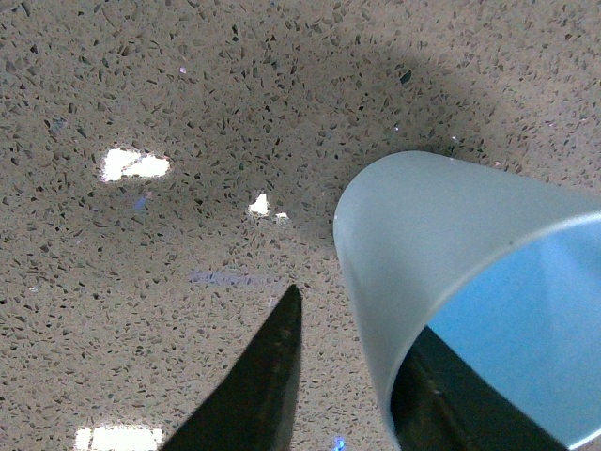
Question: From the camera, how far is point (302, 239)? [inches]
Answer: 6.0

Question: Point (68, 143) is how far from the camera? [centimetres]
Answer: 12.1

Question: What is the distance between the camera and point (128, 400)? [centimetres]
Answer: 16.2

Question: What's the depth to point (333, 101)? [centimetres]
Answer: 13.6

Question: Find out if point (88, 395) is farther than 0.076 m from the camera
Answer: Yes

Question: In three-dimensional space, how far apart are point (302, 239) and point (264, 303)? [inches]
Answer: 1.3

